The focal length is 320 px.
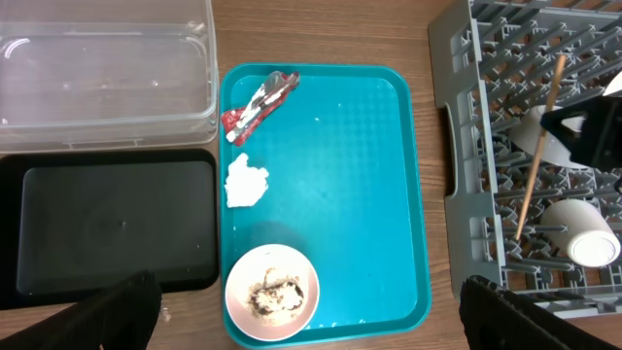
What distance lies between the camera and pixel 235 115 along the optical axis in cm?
45.3

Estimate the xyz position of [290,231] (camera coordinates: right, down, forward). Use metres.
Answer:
(-0.032, 0.082, 0.467)

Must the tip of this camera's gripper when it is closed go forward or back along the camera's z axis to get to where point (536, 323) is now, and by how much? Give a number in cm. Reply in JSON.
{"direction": "back", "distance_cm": 3.0}

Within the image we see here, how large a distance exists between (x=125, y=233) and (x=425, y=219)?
1.457ft

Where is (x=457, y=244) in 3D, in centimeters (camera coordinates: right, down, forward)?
(22.5, 10.6, 48.7)

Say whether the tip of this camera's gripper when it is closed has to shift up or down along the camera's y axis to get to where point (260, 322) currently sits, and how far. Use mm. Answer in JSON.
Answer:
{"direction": "down", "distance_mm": 160}

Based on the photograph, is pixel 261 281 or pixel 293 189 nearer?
pixel 261 281

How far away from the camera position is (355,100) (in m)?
0.515

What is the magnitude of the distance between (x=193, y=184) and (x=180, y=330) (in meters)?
0.200

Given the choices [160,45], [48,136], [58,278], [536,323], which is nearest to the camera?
[536,323]

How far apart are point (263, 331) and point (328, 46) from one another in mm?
444

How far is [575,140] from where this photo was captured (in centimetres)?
34.7

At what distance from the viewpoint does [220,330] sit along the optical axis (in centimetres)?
43.3

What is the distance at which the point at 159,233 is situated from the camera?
43.7 cm

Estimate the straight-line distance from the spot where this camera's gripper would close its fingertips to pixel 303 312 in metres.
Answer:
0.358

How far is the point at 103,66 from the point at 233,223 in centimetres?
29.9

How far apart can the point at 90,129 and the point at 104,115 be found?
3.40 inches

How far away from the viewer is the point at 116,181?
43.8cm

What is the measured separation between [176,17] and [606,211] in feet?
2.543

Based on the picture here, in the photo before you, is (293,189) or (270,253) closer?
(270,253)

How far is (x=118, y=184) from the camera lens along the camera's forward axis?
17.25 inches

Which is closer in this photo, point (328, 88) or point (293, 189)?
point (293, 189)

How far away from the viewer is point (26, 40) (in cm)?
44.7

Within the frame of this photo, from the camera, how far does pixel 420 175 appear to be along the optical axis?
20.38 inches

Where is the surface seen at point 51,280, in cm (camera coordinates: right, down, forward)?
(-33.9, 13.6, 40.7)

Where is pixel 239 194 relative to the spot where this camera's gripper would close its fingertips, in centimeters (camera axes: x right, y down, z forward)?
(-9.9, -0.8, 34.3)

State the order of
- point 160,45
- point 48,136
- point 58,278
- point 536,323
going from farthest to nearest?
1. point 160,45
2. point 58,278
3. point 48,136
4. point 536,323
